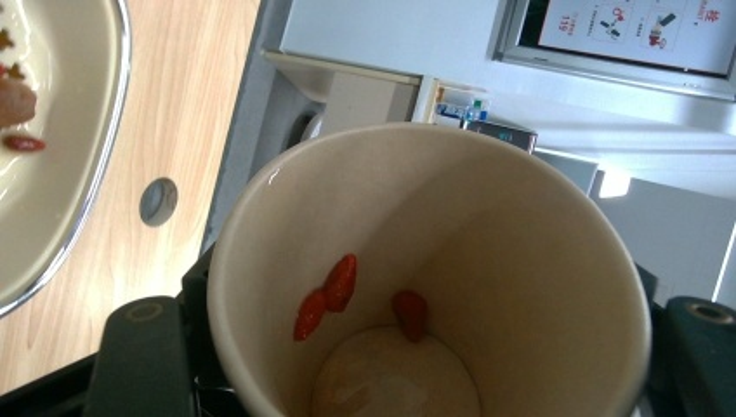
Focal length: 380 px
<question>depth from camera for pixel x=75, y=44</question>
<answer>approximately 14.1 centimetres</answer>
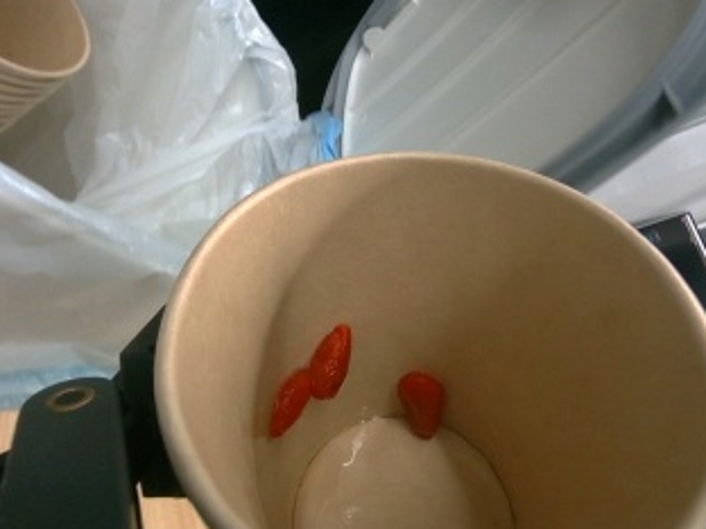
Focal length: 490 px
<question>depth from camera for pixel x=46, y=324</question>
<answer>approximately 15.9 centimetres</answer>
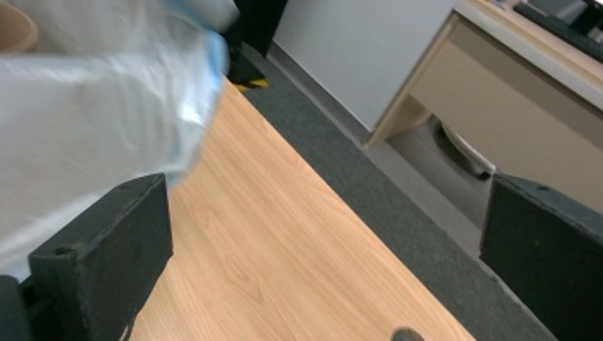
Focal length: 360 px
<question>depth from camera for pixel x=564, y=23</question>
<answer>approximately 143.3 centimetres</answer>
